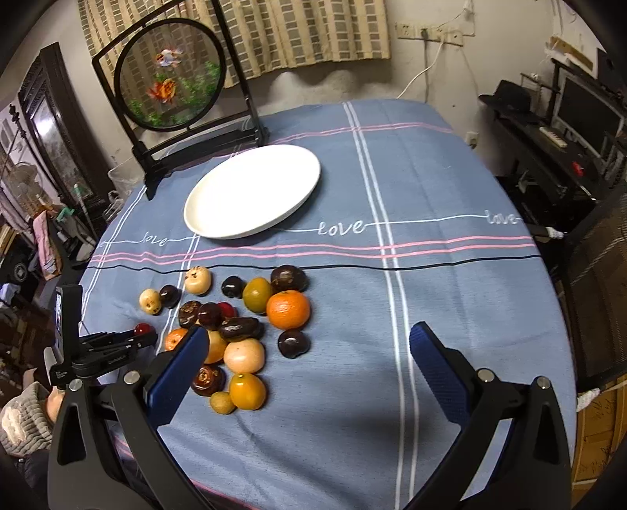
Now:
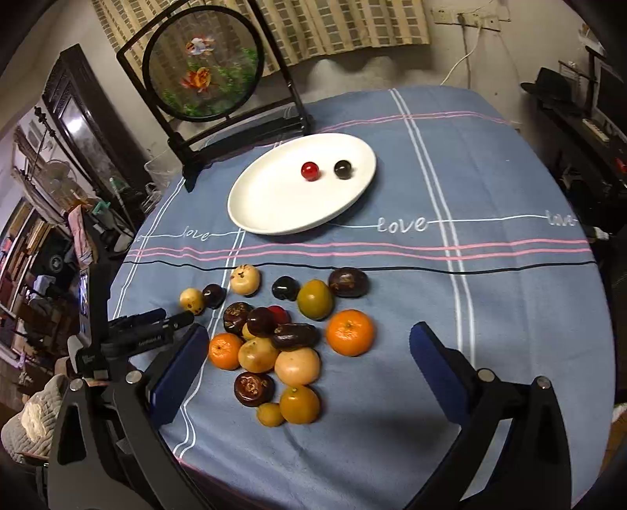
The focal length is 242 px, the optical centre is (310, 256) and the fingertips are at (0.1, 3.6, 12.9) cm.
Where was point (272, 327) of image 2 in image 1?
[220, 320]
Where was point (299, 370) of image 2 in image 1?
[245, 359]
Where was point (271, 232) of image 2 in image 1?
[222, 236]
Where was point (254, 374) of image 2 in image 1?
[205, 365]
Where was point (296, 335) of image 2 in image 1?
[241, 326]
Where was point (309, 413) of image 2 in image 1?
[256, 399]
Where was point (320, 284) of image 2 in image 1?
[263, 281]
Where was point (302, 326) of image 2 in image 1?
[247, 319]
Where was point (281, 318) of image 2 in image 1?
[228, 313]
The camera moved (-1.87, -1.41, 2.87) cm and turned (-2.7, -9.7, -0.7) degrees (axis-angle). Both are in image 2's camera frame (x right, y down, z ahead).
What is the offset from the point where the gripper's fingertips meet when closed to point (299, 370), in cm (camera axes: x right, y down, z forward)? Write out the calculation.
Same point in image 1: (245, 359)
Lens distortion: small
Without the rotation = (245, 359) rotated by (2.7, 9.7, 0.7) degrees = (287, 342)
Parallax in y = 342 − 370 = -28 px
Pixels from centre = 342 − 256 = 86 px
Depth = (focal length × move down − pixels from centre × move ahead) / parallax = (242 × (-1.41) − 86 × 2.87) / (-28) = (-341.22 − 246.82) / (-28) = -588.04 / (-28) = 21.0 cm
Right of the camera ≈ -1.1 cm
Down from the camera ≈ 10.8 cm
From the fingertips = (right, down, depth) − fingertips = (-1.1, 10.8, 21.0) − (0.1, 3.6, 12.9) = (-1.2, 7.2, 8.1) cm
If I closed now, would that point be between the fingertips? no
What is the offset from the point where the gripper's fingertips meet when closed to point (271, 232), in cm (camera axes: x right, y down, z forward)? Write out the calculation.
Same point in image 1: (222, 236)
Lens distortion: small
Without the rotation = (222, 236) rotated by (2.7, 9.7, 0.7) degrees = (266, 225)
Parallax in y = 225 − 232 = -7 px, too small to triangulate
Depth by eye ≈ 31.5 cm
Right of the camera = (x − centre x) × depth / focal length = (271 − 310) × 31.5 / 242 = -5.1 cm
Down from the camera = (y − centre y) × depth / focal length = (232 − 256) × 31.5 / 242 = -3.1 cm
From the fingertips = (right, down, depth) − fingertips = (-5.1, -3.1, 31.5) − (0.1, 3.6, 12.9) = (-5.2, -6.7, 18.6) cm
If I closed now, would that point be between the fingertips? no
